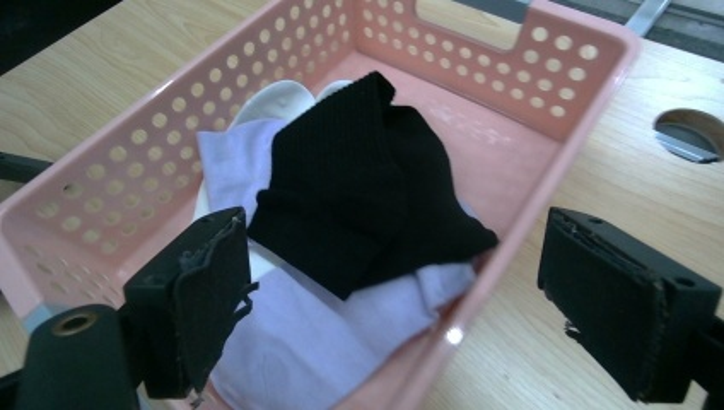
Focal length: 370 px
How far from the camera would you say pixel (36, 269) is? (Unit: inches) Close to 7 inches.
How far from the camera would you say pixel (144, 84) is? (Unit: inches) Close to 13 inches.
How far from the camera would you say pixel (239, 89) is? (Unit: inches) Close to 10 inches.
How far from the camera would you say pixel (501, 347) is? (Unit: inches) Close to 8 inches.
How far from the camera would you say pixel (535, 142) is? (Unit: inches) Close to 11 inches.
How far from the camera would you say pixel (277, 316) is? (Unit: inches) Close to 8 inches.
